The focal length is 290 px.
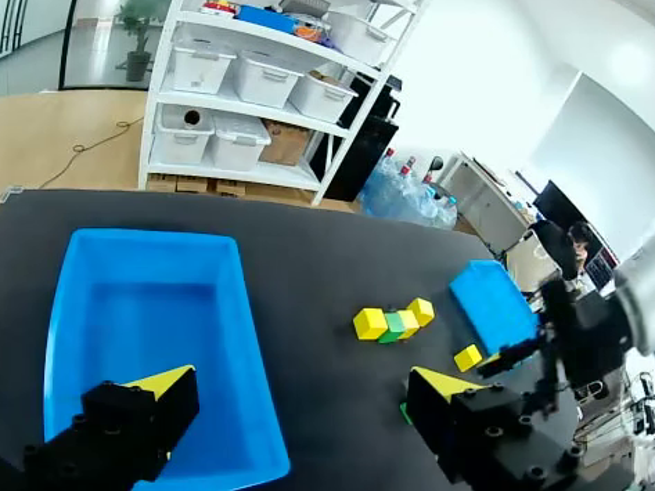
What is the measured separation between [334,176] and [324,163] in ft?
0.370

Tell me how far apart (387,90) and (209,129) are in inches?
44.24

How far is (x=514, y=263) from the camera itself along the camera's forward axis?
1.649 metres

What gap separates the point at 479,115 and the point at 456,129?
300 millimetres

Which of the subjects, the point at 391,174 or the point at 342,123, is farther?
the point at 391,174

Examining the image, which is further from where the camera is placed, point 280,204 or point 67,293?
point 280,204

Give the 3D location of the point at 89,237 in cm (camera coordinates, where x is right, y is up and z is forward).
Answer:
(-21.8, 1.2, 20.3)

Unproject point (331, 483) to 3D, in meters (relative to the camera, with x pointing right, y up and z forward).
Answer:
(0.010, -0.227, 0.211)

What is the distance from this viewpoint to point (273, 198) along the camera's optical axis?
5.712 ft

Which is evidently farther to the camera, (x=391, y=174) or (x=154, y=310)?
(x=391, y=174)

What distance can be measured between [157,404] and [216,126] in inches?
60.26

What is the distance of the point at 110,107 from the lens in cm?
165.6

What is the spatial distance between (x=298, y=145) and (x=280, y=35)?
0.739 meters

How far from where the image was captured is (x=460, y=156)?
2474 mm

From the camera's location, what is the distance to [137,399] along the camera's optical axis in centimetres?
7.0

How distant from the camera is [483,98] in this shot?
6.932ft

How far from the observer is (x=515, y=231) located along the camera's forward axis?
7.807 feet

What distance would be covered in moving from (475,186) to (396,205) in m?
1.387

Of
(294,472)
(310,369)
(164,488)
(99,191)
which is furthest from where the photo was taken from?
(99,191)

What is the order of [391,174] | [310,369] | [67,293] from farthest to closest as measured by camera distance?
1. [391,174]
2. [310,369]
3. [67,293]

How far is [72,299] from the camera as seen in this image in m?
0.179

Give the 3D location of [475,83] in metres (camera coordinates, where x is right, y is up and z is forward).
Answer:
(1.299, 1.404, 1.999)

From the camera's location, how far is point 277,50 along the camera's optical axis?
1.481 m
